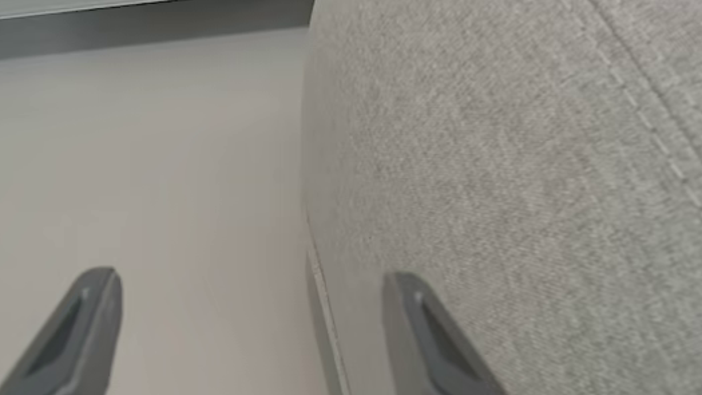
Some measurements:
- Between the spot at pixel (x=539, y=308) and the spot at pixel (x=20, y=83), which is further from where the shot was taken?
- The spot at pixel (x=20, y=83)
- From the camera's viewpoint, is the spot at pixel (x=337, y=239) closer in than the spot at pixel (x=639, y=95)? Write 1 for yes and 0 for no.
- 0
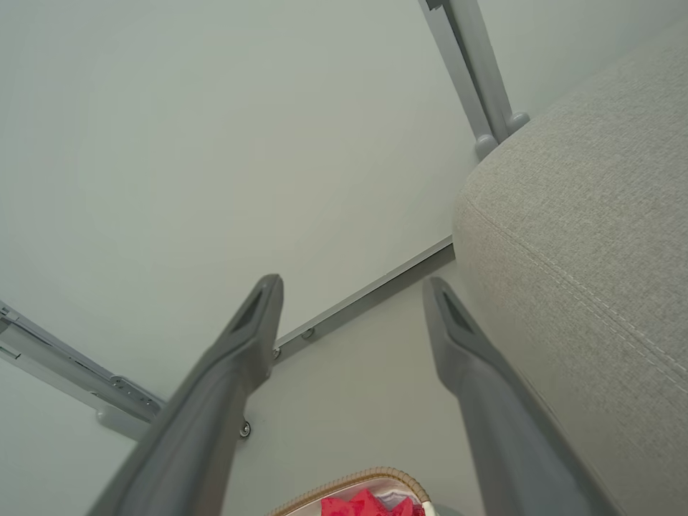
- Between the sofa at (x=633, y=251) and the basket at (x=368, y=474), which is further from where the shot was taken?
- The basket
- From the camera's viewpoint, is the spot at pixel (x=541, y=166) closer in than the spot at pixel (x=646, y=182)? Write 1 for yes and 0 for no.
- 0
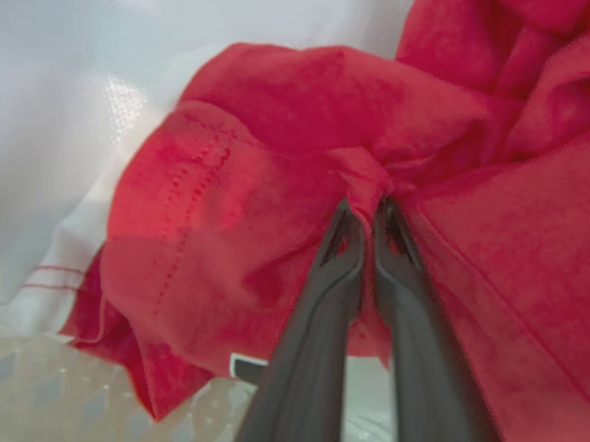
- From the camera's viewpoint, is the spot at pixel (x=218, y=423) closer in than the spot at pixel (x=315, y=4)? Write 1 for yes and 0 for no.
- 0
